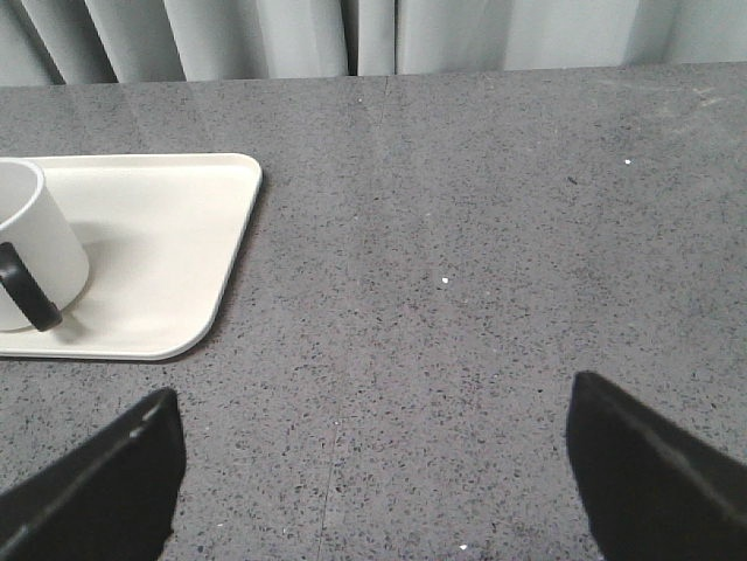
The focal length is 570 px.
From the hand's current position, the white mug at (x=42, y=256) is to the left.
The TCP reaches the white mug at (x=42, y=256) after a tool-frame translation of 8.7 inches left, 2.3 inches down and 10.3 inches forward.
